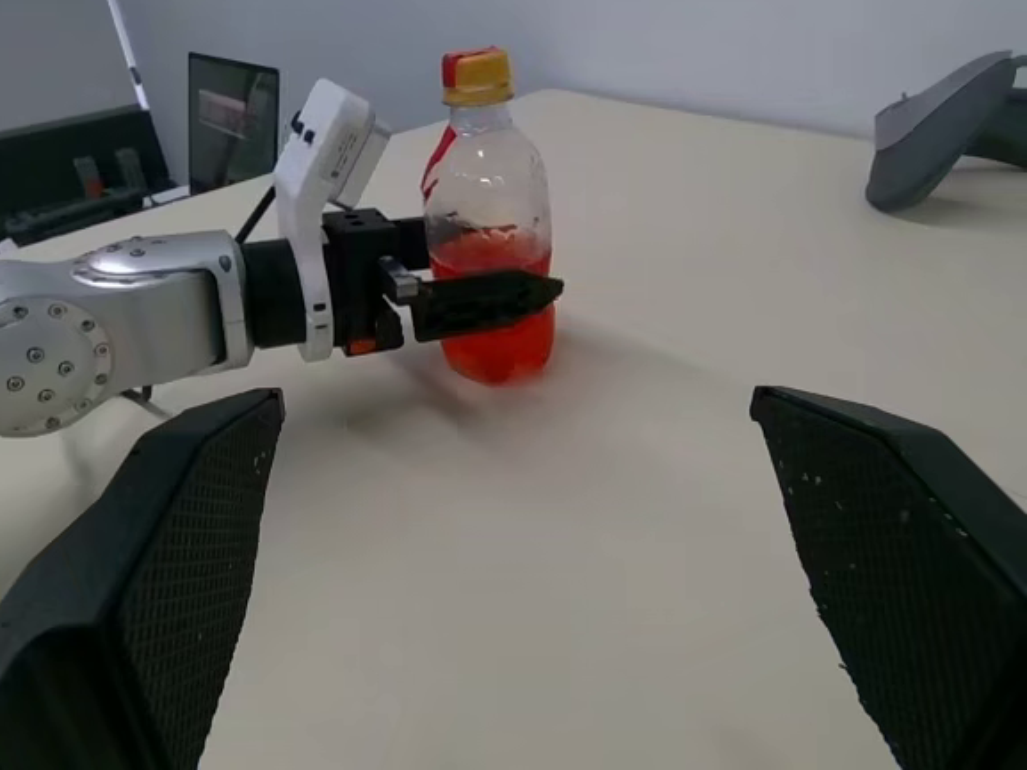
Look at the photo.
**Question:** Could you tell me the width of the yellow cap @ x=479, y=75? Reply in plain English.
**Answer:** A gripper closing on the yellow cap @ x=479, y=75 needs an opening of about 0.027 metres.

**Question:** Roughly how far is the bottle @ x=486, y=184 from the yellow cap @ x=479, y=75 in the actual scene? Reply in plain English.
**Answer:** Straight-line distance, the bottle @ x=486, y=184 to the yellow cap @ x=479, y=75: 0.045 metres.

